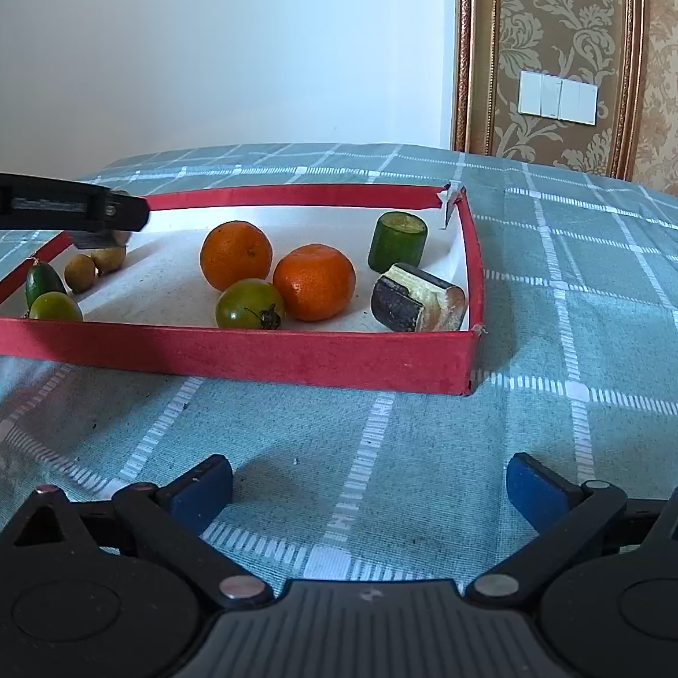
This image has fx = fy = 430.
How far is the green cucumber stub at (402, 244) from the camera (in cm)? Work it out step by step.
Actual size ≈ 3.2 cm
Endpoints: (373, 237), (423, 250)
Size in pixels = sqrt((423 - 373)^2 + (250 - 237)^2) = 52 px
Depth = focal length * actual size / size in pixels = 430 * 3.2 / 52 = 26.5 cm
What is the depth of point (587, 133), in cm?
73.1
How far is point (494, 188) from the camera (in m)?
0.434
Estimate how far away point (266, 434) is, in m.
0.173
